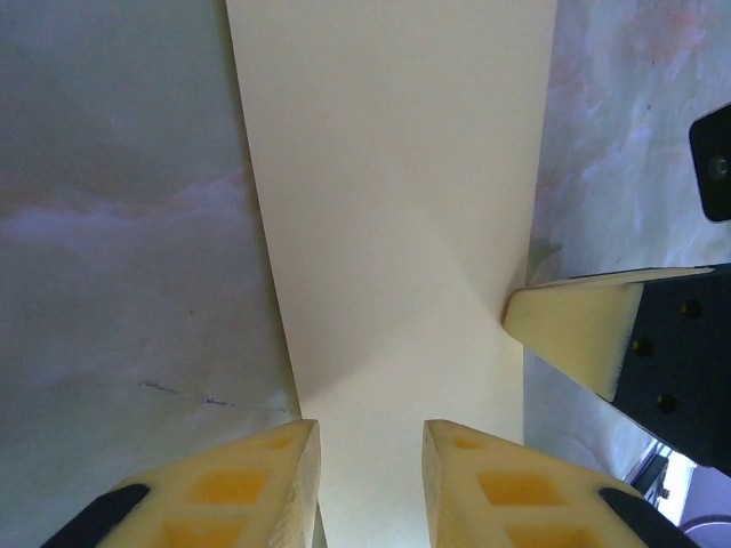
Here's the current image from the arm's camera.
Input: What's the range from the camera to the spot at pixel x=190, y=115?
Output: 7.3 cm
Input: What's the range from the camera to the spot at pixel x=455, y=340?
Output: 14.0 cm
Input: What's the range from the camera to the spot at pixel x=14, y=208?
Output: 6.1 cm
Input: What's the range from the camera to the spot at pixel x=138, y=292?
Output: 7.4 cm
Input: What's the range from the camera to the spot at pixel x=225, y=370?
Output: 8.8 cm
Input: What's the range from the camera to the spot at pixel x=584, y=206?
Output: 18.2 cm
